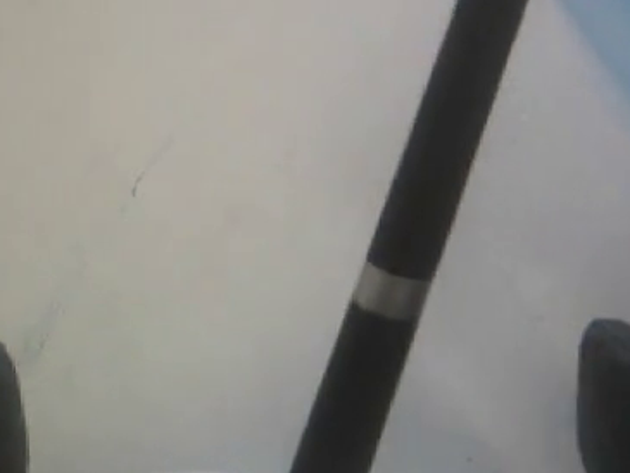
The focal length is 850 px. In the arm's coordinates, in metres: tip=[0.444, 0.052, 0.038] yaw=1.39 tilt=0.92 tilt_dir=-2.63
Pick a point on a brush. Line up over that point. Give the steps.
Brush: at (439, 156)
Going straight down, the gripper lands at: (435, 416)
Error right in the image ≈ 0.027 m
Error up in the image ≈ 0.031 m
Image right, in the arm's axes = (cos(yaw), sin(yaw)) = (cos(1.39), sin(1.39)) = (0.180, 0.984)
Image up, in the arm's axes = (-sin(yaw), cos(yaw)) = (-0.984, 0.180)
Move = error right × image right + error up × image up = 0.027 × (0.180, 0.984) + 0.031 × (-0.984, 0.180) = (-0.026, 0.032) m
New position = tip + move = (0.444, 0.052) + (-0.026, 0.032) = (0.418, 0.084) m
Distance to move = √((-0.026)² + 0.032²) = 0.041 m
Lined up before moving (within 0.02 m)? 0.041 ≥ 0.02, so no
